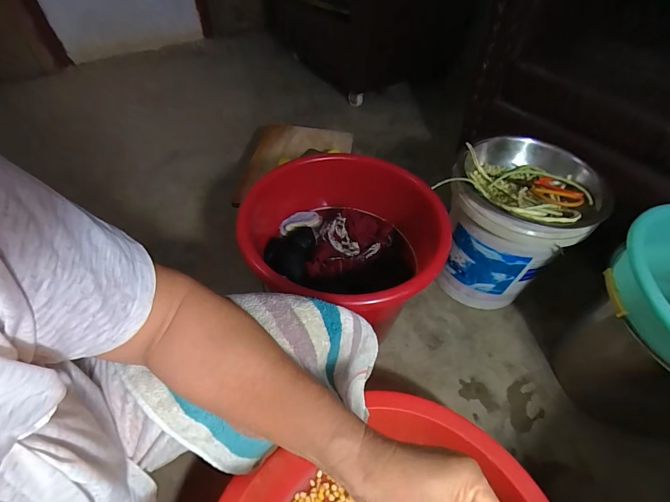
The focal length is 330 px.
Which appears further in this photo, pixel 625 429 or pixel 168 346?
pixel 625 429

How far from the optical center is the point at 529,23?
0.828m

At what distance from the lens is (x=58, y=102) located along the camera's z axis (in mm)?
1410

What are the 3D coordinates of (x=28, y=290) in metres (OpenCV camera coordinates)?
(-0.158, 0.020, 0.172)

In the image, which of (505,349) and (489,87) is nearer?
(505,349)

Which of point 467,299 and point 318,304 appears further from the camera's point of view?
point 467,299

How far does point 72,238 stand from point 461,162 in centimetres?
75.3

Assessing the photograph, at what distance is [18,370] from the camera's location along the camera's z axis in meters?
0.161

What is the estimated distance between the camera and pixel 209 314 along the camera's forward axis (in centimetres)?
28.4

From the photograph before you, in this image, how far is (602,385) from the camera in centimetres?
64.6

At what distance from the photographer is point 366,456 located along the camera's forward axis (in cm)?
22.3

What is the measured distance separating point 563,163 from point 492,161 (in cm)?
14.0

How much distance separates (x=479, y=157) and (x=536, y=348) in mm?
477

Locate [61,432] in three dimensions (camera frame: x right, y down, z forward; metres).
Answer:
(-0.186, 0.123, 0.227)

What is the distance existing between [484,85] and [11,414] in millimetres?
1139

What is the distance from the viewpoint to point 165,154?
1.436 metres

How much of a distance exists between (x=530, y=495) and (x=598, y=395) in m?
0.283

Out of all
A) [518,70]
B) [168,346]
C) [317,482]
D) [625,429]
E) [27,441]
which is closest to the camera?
[27,441]

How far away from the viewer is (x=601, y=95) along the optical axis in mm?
850

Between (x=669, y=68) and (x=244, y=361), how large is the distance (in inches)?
42.69

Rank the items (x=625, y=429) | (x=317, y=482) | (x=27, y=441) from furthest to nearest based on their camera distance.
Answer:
(x=625, y=429), (x=317, y=482), (x=27, y=441)

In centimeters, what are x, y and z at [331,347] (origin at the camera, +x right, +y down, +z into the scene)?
(-0.4, 10.8, 37.4)

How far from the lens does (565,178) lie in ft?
2.375
